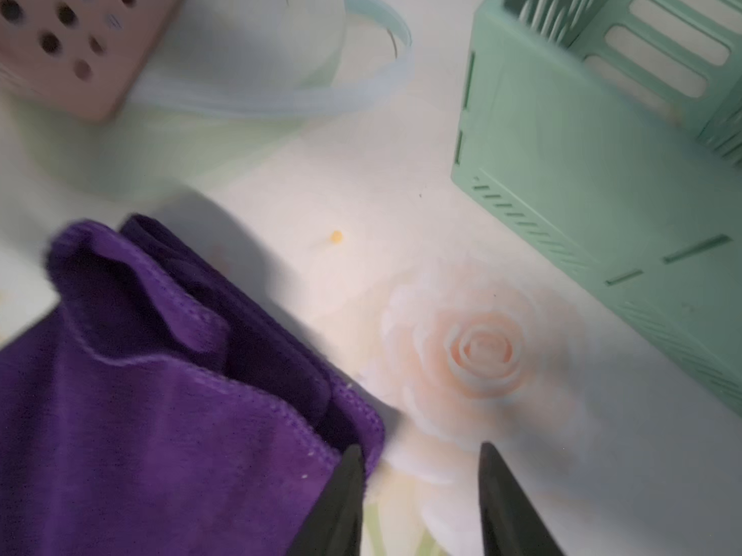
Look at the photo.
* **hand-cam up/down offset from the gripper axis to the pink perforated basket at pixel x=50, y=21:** Up 10.9 cm.
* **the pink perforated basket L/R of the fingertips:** Left.
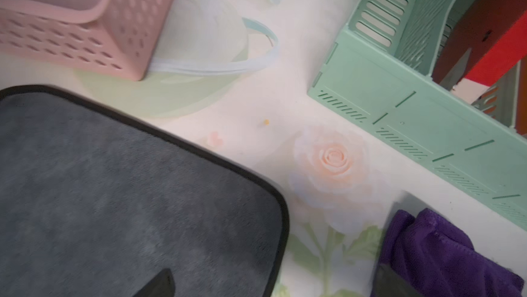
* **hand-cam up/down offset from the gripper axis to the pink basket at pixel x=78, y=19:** Up 10.6 cm.
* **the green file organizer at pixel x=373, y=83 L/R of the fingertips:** Right.
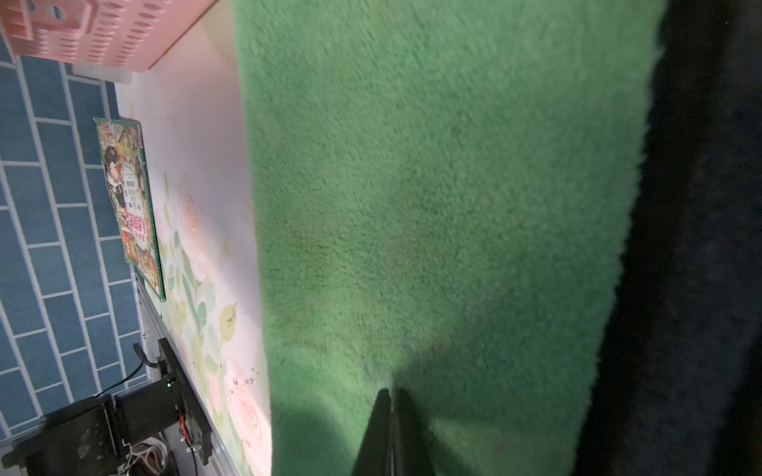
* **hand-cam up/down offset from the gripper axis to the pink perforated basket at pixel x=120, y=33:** Up 12.8 cm.
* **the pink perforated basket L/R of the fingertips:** Left.
